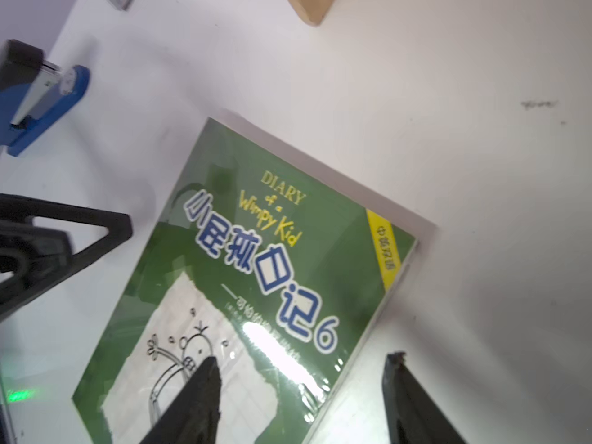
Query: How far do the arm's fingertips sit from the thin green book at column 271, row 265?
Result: 7.2 centimetres
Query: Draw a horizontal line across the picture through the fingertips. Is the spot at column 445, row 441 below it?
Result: yes
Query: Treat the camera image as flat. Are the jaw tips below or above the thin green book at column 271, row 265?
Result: below
